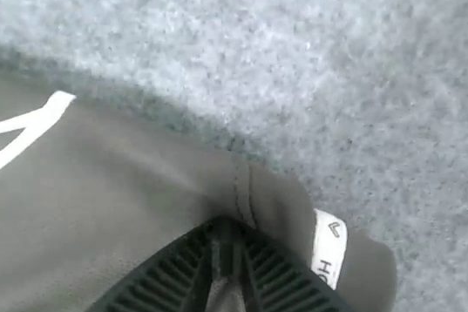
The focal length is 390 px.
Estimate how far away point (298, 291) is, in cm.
9.5
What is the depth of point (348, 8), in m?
0.116
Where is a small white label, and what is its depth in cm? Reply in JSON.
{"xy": [326, 247], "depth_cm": 12.6}
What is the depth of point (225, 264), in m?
0.121
